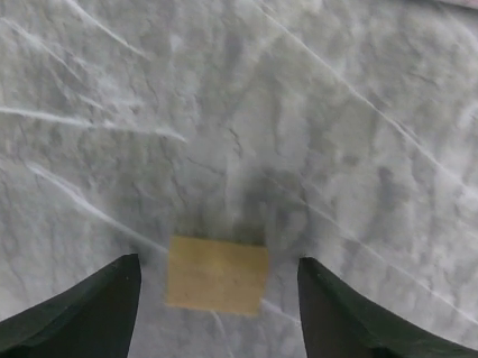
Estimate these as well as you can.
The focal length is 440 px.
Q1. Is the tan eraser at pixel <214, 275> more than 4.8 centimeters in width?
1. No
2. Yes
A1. 1

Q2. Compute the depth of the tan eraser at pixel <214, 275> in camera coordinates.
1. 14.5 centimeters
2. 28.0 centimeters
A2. 1

